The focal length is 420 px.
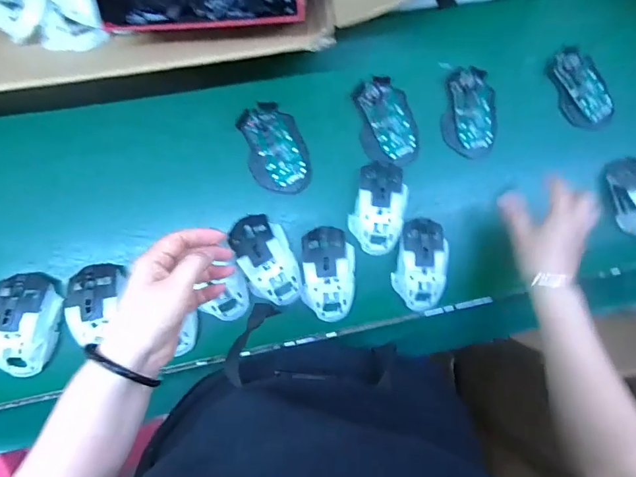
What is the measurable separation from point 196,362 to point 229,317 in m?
0.07

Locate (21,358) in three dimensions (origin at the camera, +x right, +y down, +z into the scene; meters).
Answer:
(-0.337, 0.137, 0.519)

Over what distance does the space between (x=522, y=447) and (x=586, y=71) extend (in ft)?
2.23

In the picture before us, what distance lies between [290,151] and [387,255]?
18.1 cm

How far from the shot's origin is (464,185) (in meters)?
0.56

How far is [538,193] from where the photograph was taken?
553 millimetres

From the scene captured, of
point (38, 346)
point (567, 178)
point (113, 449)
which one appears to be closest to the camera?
point (113, 449)

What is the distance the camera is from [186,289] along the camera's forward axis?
348 millimetres

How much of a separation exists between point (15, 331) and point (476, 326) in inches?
22.09

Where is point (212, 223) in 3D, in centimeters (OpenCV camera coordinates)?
(-17.0, -2.6, 71.1)

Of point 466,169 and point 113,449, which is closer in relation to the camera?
point 113,449

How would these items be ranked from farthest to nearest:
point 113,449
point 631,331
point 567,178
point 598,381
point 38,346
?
point 631,331, point 567,178, point 38,346, point 598,381, point 113,449

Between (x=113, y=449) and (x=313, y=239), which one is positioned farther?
(x=313, y=239)

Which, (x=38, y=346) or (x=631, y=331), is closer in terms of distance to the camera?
(x=38, y=346)

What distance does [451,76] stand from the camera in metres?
0.55

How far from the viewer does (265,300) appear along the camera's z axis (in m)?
0.53

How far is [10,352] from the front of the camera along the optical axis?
1.672 feet

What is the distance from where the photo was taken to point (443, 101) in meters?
0.55

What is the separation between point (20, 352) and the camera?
51.0 centimetres

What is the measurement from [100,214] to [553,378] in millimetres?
651

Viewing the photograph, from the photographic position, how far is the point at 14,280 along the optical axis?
0.52m

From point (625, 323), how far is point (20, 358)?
1014 mm

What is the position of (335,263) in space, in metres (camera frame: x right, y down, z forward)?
(0.023, 0.030, 0.513)
